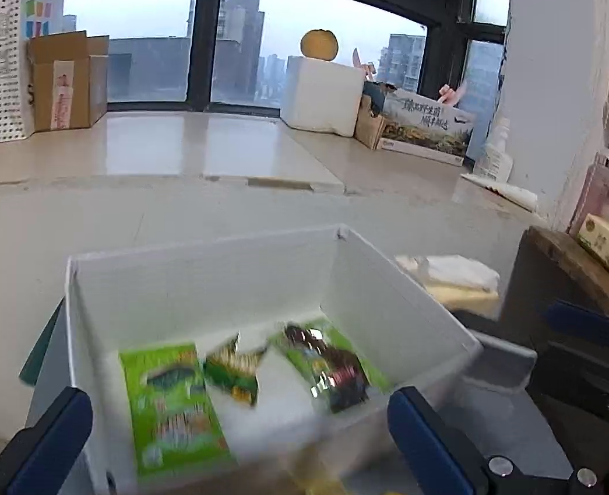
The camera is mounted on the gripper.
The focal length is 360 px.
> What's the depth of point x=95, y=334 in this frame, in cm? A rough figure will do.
Roughly 29 cm.
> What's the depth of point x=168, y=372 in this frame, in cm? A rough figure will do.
Roughly 29 cm.
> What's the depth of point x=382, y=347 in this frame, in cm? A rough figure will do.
Roughly 36 cm.
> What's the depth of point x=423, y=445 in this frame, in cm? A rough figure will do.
Roughly 8 cm.
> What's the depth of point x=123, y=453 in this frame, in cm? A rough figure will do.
Roughly 21 cm.
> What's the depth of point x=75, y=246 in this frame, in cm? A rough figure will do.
Roughly 41 cm.
